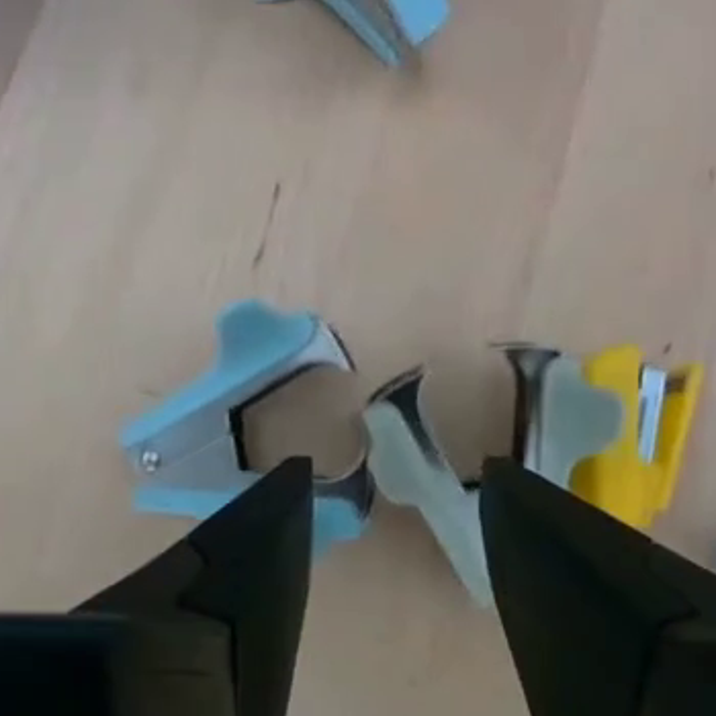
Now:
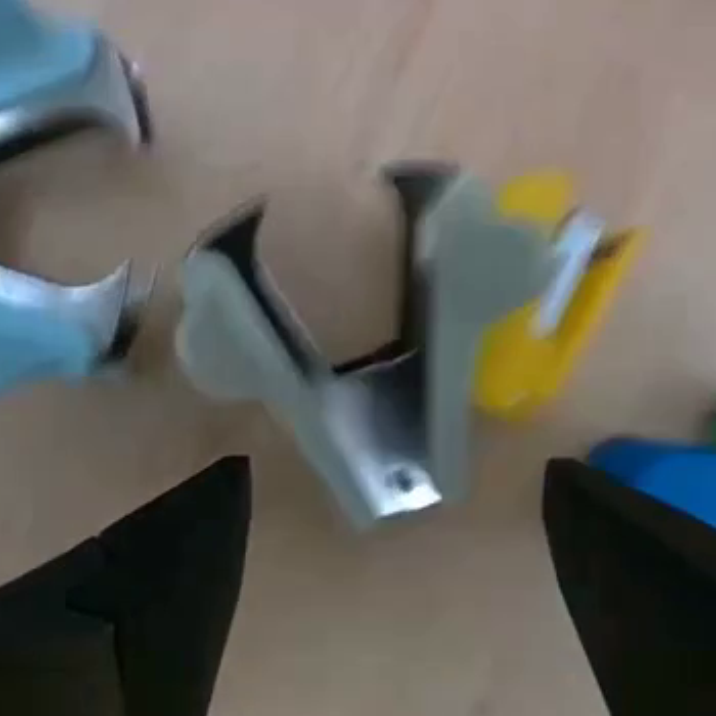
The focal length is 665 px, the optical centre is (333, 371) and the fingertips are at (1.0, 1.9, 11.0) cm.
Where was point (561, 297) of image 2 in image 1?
[650, 429]
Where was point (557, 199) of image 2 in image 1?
[634, 360]
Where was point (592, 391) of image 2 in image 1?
[713, 495]
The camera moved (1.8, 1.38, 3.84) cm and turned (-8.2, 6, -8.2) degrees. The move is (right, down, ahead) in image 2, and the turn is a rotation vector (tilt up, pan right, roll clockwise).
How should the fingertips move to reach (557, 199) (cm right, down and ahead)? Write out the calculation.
Match in image 1: (634, 360)
Lens distortion: small
Without the rotation = (634, 360) rotated by (8.2, -6, 8.2) degrees = (561, 304)
Disparity in y = 304 - 199 = 105 px
Pixels from centre = 304 - 371 = -67 px
Depth = (focal length · move down - pixels from centre · move ahead) / disparity = (665 · 1.38 - (-67) · 3.84) / 105 = (917.7 - (-257.28)) / 105 = 1174.98 / 105 = 11.2 cm
Right of the camera = (x - centre x) · depth / focal length = (557 - 333) · 11.2 / 665 = 3.8 cm
Down from the camera = (y - centre y) · depth / focal length = (199 - 371) · 11.2 / 665 = -2.9 cm
From the fingertips = (right, down, depth) - fingertips = (3.8, -2.9, 11.2) - (1.0, 1.9, 11.0) = (2.8, -4.8, 0.2) cm
Between the fingers? no
